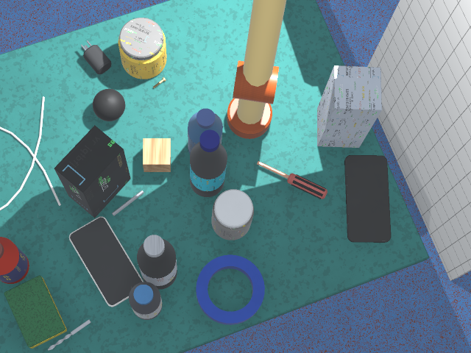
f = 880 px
Question: Measure the width of the cube near (x=157, y=154) from the image. (Unit: m)
Answer: 0.05 m.

Question: To pick up the jar near (x=232, y=214), how wide is it across in m?
Answer: 0.07 m.

Question: So how far is the box near (x=93, y=171) from the cube near (x=157, y=154) in m?
Answer: 0.17 m.

Question: Work out how far the jar near (x=232, y=214) is from the bottle near (x=146, y=301). (Unit: m)
Answer: 0.20 m.

Question: How far away from the viewer does the jar near (x=232, y=214) sit in m?
Answer: 1.42 m.

